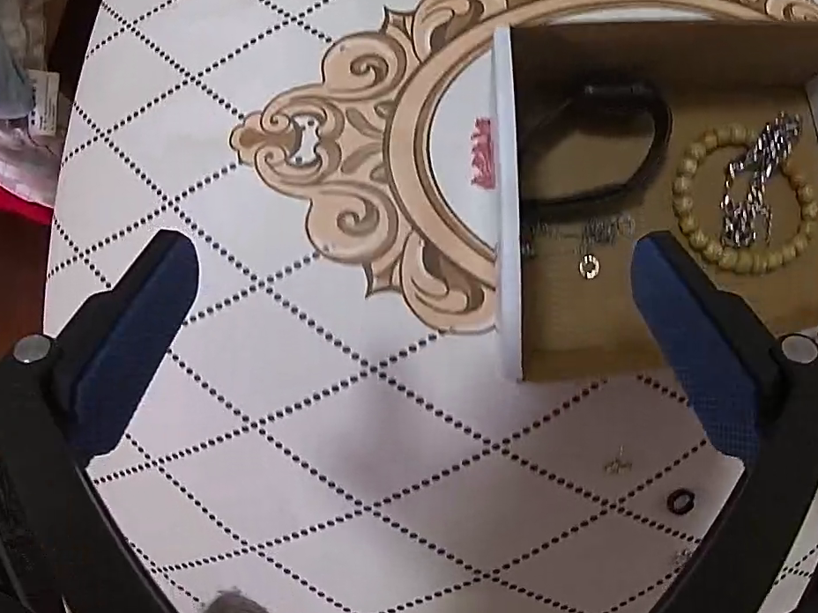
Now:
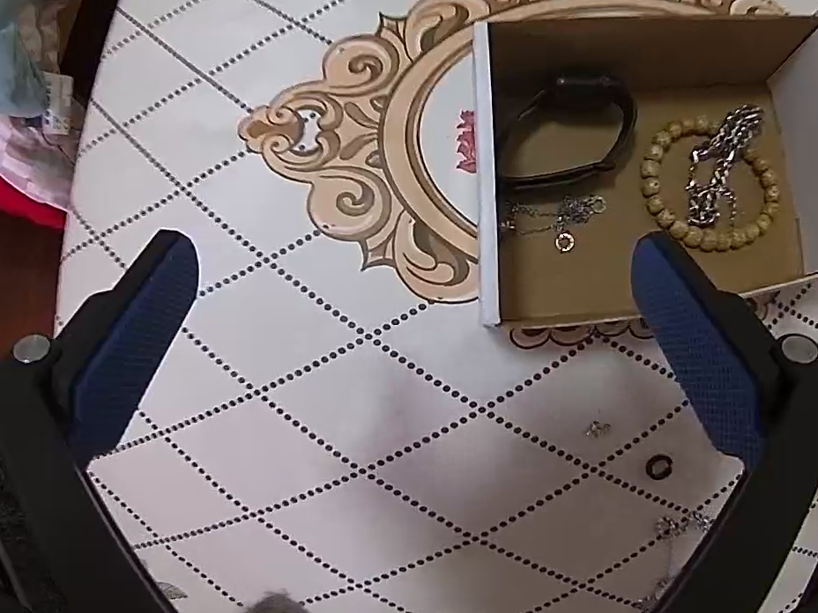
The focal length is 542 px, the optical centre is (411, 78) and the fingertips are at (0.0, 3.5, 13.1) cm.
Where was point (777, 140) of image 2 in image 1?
[814, 151]
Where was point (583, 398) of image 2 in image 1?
[604, 434]
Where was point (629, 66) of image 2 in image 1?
[661, 70]
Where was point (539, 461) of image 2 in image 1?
[554, 499]
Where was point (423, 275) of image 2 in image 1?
[433, 302]
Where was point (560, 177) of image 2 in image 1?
[588, 196]
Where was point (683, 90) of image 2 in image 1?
[716, 94]
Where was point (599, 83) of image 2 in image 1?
[631, 91]
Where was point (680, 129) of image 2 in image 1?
[714, 141]
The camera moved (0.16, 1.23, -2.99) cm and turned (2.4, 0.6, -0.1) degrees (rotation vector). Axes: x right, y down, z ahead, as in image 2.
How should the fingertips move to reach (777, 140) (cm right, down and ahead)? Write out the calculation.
Match in image 1: (814, 151)
Lens distortion: too large to triangulate
Estimated depth ≈ 24.9 cm
Right of the camera ≈ 20.3 cm
Down from the camera ≈ 3.4 cm
Offset = (right, down, depth) - fingertips = (20.3, 3.4, 24.9) - (0.0, 3.5, 13.1) = (20.3, -0.1, 11.8) cm
Between the fingers? no
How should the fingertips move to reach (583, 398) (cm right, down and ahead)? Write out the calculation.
Match in image 1: (604, 434)
Lens distortion: too large to triangulate
Estimated depth ≈ 20.9 cm
Right of the camera ≈ 8.0 cm
Down from the camera ≈ 14.8 cm
Offset = (right, down, depth) - fingertips = (8.0, 14.8, 20.9) - (0.0, 3.5, 13.1) = (8.0, 11.3, 7.8) cm
Between the fingers? no
